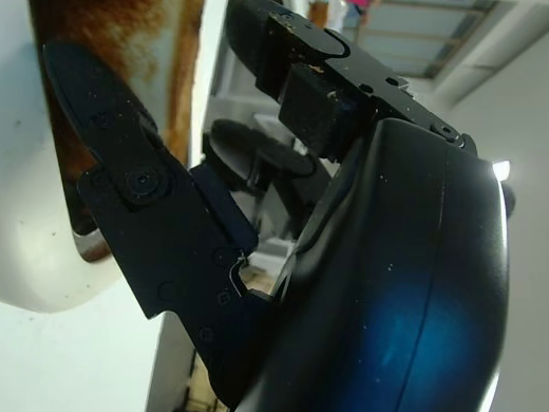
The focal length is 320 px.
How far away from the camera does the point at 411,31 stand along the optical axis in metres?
3.712

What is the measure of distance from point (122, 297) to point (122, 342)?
0.239ft

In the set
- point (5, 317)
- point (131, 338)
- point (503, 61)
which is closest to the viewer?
point (5, 317)

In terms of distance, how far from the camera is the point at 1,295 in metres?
0.104

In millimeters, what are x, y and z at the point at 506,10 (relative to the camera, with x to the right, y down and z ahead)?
(2375, -2005, 3070)

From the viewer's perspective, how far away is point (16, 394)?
0.294 metres

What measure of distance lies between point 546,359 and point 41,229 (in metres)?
3.051

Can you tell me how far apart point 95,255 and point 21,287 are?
0.028m

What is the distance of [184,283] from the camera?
73 millimetres

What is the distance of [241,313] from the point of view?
0.234 feet

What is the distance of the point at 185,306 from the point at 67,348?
36.9cm

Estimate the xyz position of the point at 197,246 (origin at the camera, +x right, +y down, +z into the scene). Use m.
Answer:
(-0.018, 0.009, 0.074)

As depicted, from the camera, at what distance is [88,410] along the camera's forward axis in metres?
0.406

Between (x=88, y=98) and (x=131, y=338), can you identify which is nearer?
(x=88, y=98)

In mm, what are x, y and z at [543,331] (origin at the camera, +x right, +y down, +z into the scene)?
(1932, 900, 2253)

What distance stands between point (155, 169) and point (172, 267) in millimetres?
24

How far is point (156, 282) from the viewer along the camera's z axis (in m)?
0.073

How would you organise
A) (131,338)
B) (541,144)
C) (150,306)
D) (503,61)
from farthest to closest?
(503,61) > (541,144) > (131,338) > (150,306)

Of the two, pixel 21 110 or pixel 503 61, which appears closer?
pixel 21 110

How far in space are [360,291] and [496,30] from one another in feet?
14.362

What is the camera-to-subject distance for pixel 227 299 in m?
0.072

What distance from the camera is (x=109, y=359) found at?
43.2cm
